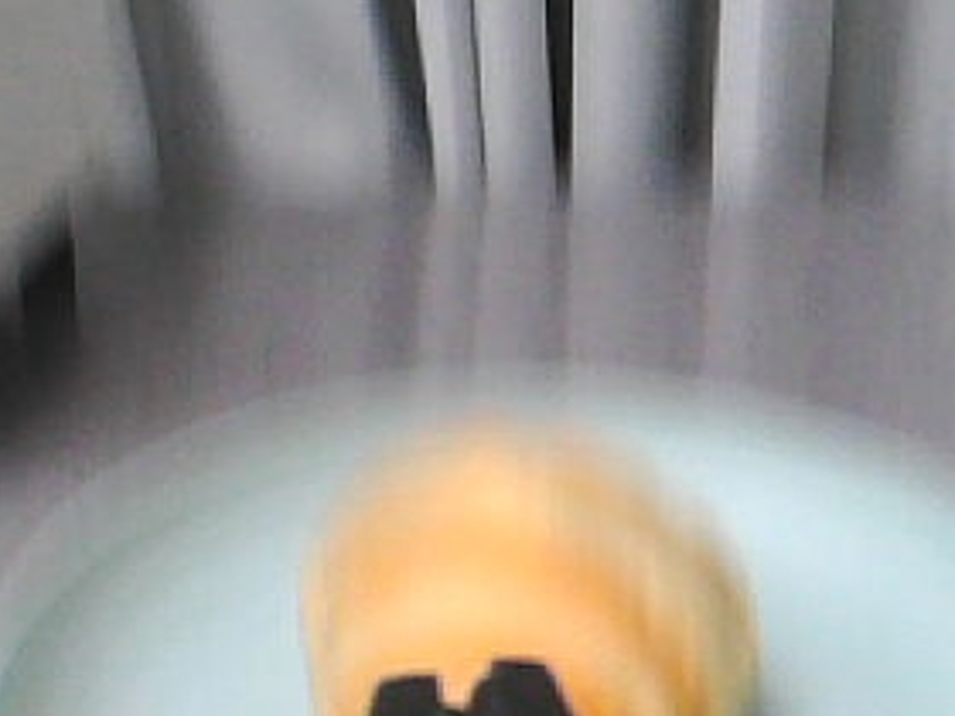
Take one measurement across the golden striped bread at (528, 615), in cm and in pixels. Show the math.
Actual size ≈ 8.0 cm
Endpoints: (313, 571), (754, 663)
Size in the image = √((754 - 313)² + (663 - 571)²) = 450 px
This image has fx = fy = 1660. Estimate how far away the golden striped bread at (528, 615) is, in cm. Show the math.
Distance = focal length × actual size / size in the image = 1660 × 8.0 / 450 = 29.5 cm
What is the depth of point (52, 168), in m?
0.501
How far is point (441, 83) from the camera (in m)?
0.678
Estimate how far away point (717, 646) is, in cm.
28.6
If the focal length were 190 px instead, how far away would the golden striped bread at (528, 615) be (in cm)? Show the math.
Distance = focal length × actual size / size in the image = 190 × 8.0 / 450 = 3.4 cm
